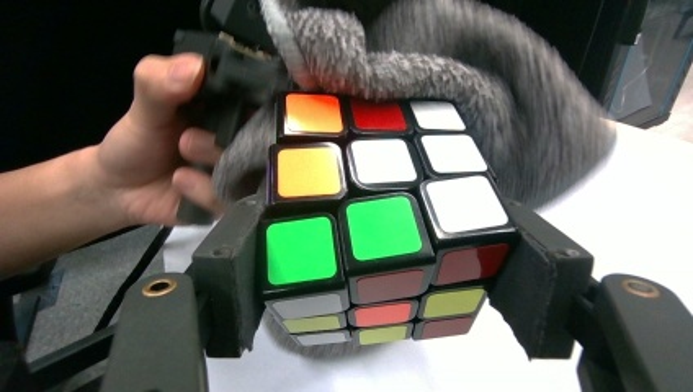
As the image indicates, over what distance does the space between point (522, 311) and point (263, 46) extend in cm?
19.7

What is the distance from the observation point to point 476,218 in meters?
0.082

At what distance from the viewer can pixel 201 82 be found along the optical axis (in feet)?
0.573

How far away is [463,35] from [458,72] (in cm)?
1.9

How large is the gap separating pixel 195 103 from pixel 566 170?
0.594ft

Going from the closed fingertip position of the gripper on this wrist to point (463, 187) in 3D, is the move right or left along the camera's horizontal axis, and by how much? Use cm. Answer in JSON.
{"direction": "right", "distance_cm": 2.0}

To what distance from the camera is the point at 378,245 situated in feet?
0.265

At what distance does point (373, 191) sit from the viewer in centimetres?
8.8

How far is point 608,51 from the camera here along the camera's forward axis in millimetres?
1231

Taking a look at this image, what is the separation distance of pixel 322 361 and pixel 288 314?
0.540ft

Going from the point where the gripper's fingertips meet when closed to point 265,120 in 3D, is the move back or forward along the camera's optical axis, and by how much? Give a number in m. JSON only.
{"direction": "forward", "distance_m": 0.038}

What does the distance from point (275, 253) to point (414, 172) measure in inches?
1.57

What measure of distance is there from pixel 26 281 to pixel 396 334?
375 mm

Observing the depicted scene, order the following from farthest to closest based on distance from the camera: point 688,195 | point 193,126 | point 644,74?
point 644,74
point 688,195
point 193,126

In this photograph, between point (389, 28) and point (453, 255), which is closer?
point (453, 255)

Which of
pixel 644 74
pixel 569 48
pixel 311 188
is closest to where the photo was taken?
pixel 311 188

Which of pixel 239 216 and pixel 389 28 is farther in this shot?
pixel 389 28

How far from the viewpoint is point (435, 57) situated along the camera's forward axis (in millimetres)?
132

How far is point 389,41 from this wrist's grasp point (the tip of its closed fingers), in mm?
71

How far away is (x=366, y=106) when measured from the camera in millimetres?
118

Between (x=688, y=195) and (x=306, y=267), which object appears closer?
(x=306, y=267)

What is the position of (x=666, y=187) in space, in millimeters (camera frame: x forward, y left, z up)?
(333, -302, 8)

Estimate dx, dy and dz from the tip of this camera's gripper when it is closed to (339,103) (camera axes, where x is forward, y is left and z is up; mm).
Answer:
(5, 11, 37)

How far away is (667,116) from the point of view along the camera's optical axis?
66.81 inches

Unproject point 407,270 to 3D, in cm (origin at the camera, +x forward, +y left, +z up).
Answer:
(8.0, -1.4, -1.7)

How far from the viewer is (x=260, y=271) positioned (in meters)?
0.079

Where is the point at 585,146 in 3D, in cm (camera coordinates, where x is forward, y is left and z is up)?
(13.5, -9.2, 1.9)
